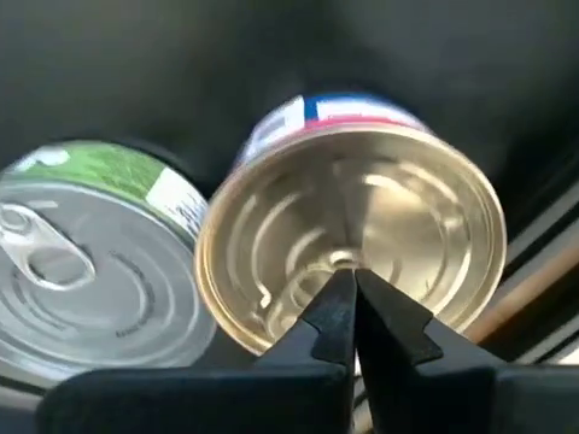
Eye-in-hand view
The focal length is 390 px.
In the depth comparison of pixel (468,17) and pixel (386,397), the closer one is pixel (386,397).
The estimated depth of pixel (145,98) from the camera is 13.2 centimeters.
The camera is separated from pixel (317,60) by 12.4 centimeters.
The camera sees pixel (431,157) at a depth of 9.5 centimeters.
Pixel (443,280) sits 11.2 centimeters from the camera.
